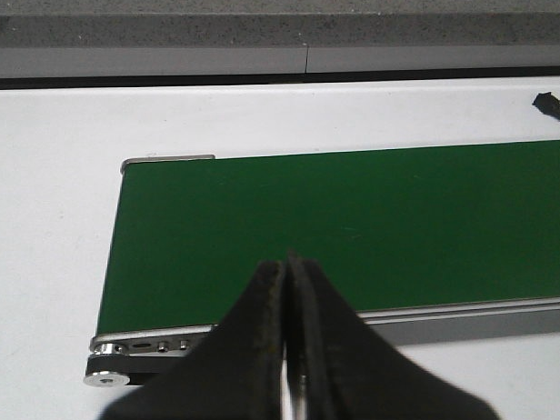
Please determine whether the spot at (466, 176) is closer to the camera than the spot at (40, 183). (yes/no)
Yes
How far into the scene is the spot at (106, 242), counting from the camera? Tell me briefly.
It's 41.6 centimetres away.
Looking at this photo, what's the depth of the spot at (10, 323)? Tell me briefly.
Looks like 37.0 centimetres.
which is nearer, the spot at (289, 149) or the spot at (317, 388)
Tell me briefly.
The spot at (317, 388) is closer.
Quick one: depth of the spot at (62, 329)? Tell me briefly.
It's roughly 36.8 centimetres from the lens.
